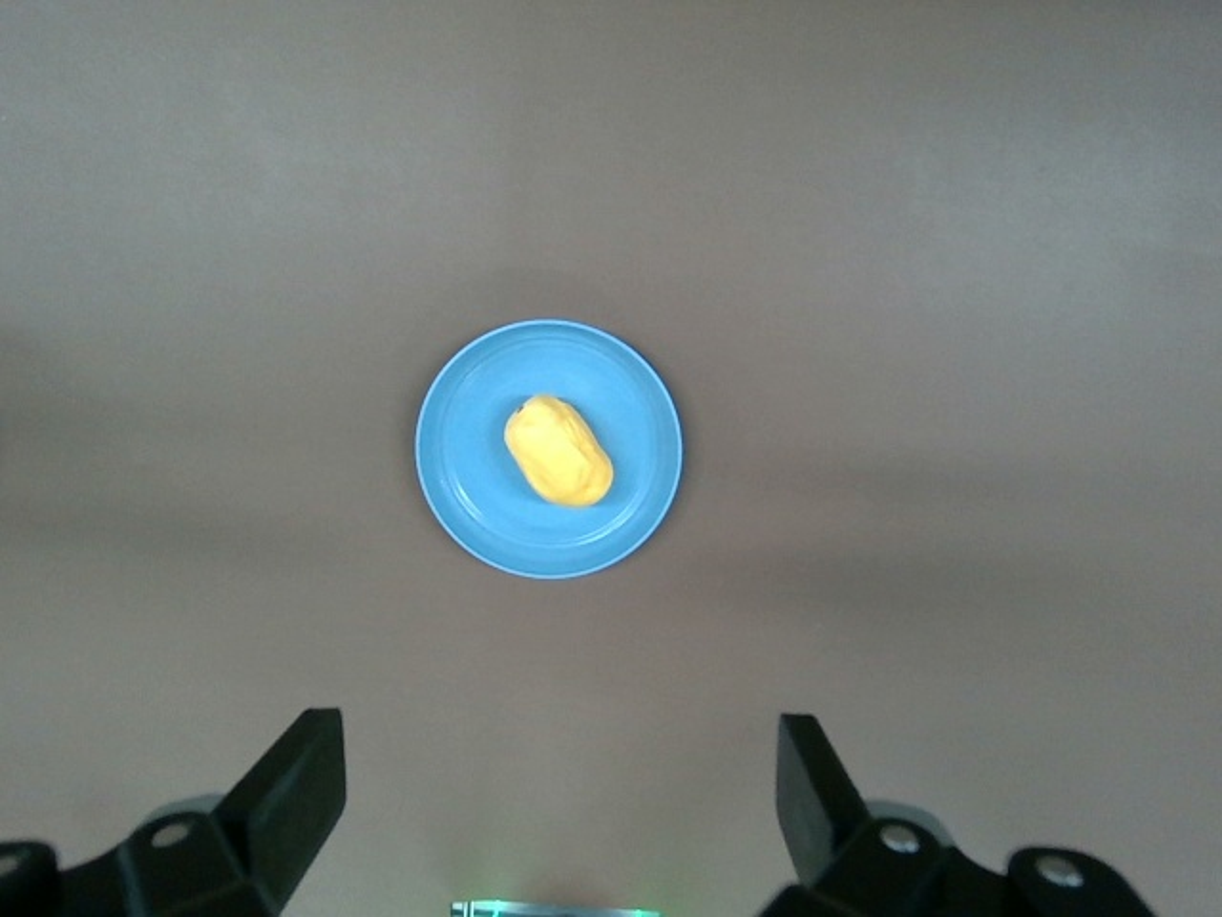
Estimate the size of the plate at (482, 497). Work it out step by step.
Actual span: about 19.8 cm
Edge pixels: (417, 448), (680, 448)
Span in the image = 680 - 417 = 263 px
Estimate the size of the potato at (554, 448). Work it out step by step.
Actual span: about 8.9 cm
Edge pixels: (525, 402), (591, 505)
Span in the image = sqrt((591 - 525)^2 + (505 - 402)^2) = 122 px
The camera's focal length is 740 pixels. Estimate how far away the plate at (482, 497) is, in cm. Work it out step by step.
Distance = focal length * actual span / span in the image = 740 * 19.8 / 263 = 55.7 cm
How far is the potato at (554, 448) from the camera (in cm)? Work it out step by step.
Distance = focal length * actual span / span in the image = 740 * 8.9 / 122 = 54.0 cm
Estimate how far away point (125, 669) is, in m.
0.612
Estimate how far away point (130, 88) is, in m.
0.513
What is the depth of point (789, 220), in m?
0.538
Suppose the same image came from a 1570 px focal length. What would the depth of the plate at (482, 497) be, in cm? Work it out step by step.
Distance = focal length * actual span / span in the image = 1570 * 19.8 / 263 = 118.2 cm
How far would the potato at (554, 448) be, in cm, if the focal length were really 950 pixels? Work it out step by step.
Distance = focal length * actual span / span in the image = 950 * 8.9 / 122 = 69.3 cm
